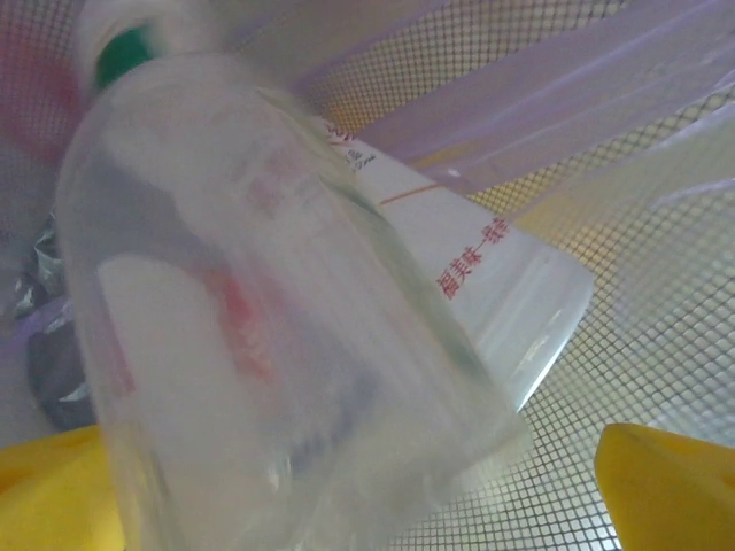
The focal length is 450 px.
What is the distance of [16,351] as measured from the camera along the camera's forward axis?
9.81 inches

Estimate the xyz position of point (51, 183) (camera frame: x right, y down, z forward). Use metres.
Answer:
(-0.184, -0.054, 0.260)

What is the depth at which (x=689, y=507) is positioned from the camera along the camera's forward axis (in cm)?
6.3

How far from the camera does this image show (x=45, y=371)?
0.253 metres

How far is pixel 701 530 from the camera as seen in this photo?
0.063 m

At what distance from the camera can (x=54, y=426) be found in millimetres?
253

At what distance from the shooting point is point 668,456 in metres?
0.068

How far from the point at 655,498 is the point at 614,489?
0.033 ft

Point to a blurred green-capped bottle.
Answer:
[287,344]

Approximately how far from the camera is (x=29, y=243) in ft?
0.835

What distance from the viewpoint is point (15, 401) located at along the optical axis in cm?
24.7

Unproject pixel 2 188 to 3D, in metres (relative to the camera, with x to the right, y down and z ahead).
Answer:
(-0.206, -0.049, 0.253)
